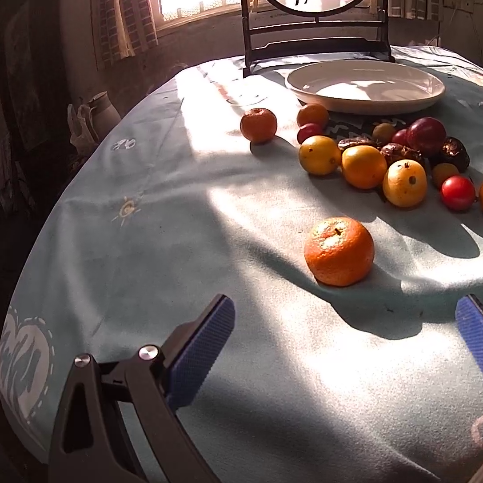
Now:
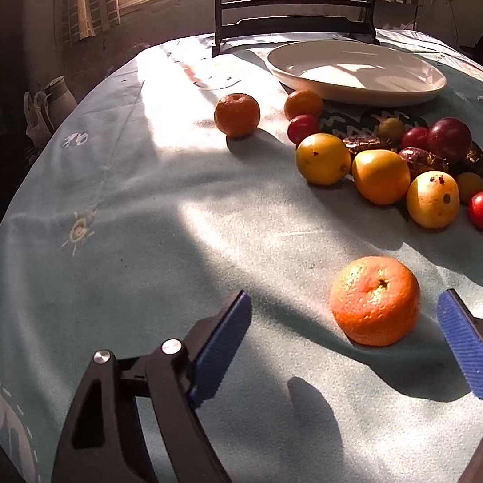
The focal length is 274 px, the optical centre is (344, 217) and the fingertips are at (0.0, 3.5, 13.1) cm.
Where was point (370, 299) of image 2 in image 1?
[327, 242]
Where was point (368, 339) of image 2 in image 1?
[326, 276]
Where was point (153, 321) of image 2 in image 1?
[177, 266]
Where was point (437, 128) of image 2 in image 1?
[415, 126]
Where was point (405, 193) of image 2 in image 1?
[381, 179]
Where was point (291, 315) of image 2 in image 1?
[277, 261]
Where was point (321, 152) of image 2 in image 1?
[315, 149]
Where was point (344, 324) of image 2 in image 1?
[309, 263]
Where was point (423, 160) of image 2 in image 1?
[397, 152]
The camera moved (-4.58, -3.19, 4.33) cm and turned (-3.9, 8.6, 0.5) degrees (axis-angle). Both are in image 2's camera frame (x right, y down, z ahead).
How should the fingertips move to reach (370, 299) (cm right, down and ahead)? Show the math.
Match in image 1: (327, 242)
Lens distortion: small
Corrected for the turn = (327, 242) rotated by (3.9, -8.6, -0.5) degrees = (285, 224)
Disparity in x = 285 - 370 = -85 px
Pixels from centre = 285 - 344 = -59 px
Depth = (focal length · move right - pixels from centre · move ahead) / disparity = (274 · (-4.58) - (-59) · 4.33) / (-85) = (-1254.92 - (-255.47)) / (-85) = -999.45 / (-85) = 11.8 cm
Right of the camera = (x - centre x) · depth / focal length = (370 - 344) · 11.8 / 274 = 1.1 cm
Down from the camera = (y - centre y) · depth / focal length = (299 - 217) · 11.8 / 274 = 3.5 cm
From the fingertips = (right, down, depth) - fingertips = (1.1, 3.5, 11.8) - (0.0, 3.5, 13.1) = (1.1, 0.0, -1.3) cm
Is that point where the fingertips would close? yes
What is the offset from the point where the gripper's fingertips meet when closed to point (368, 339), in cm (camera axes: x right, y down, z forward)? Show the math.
Match in image 1: (326, 276)
Lens distortion: small
Corrected for the turn = (326, 276) rotated by (3.9, -8.6, -0.5) degrees = (285, 258)
Disparity in x = 285 - 368 = -83 px
Pixels from centre = 285 - 344 = -59 px
Depth = (focal length · move right - pixels from centre · move ahead) / disparity = (274 · (-4.58) - (-59) · 4.33) / (-83) = (-1254.92 - (-255.47)) / (-83) = -999.45 / (-83) = 12.0 cm
Right of the camera ≈ 1.1 cm
Down from the camera ≈ 5.8 cm
From the fingertips = (right, down, depth) - fingertips = (1.1, 5.8, 12.0) - (0.0, 3.5, 13.1) = (1.1, 2.3, -1.1) cm
Is that point where the fingertips would close? no
